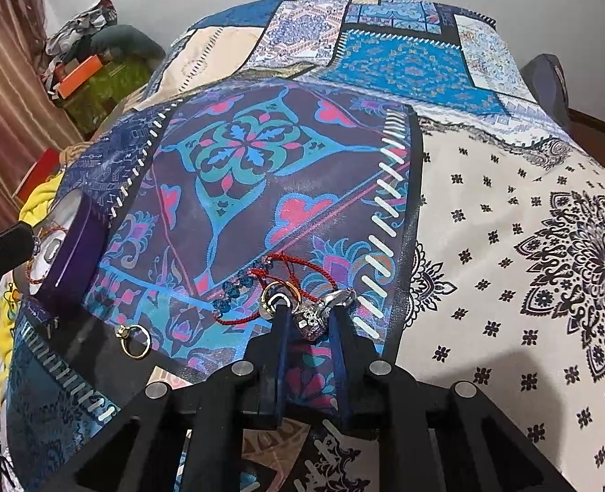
How much farther from the camera is point x=512, y=318 than point x=194, y=421? 27 millimetres
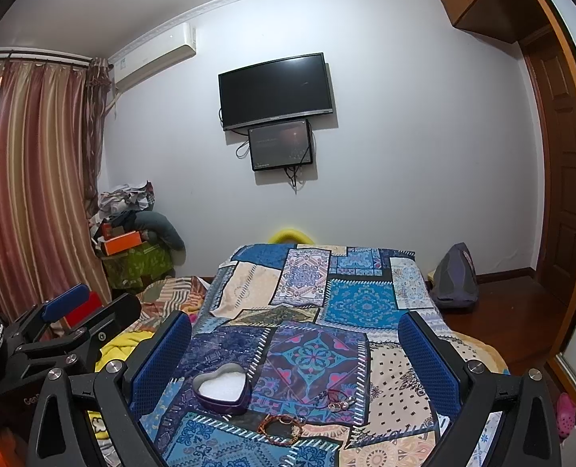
How much farther from the camera is point x=263, y=384 than point x=310, y=430? 100 millimetres
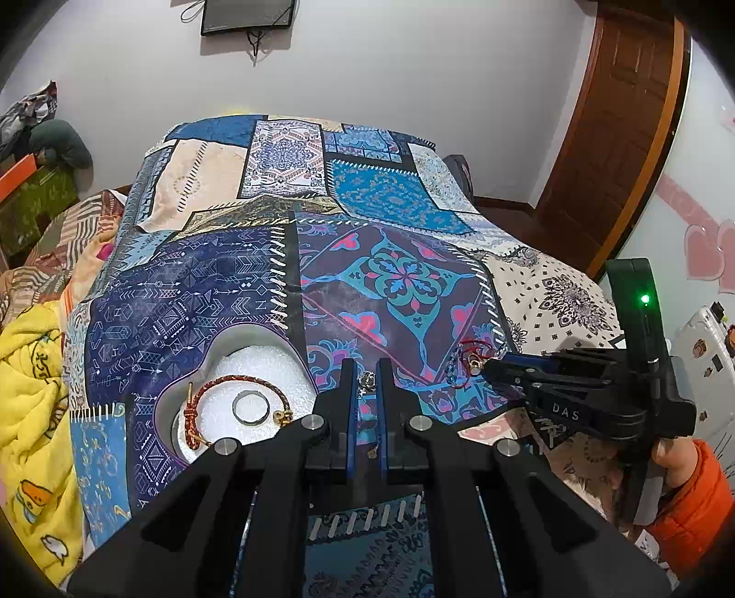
How much farther from the camera is point x=562, y=159 than point x=249, y=267? 1295 millimetres
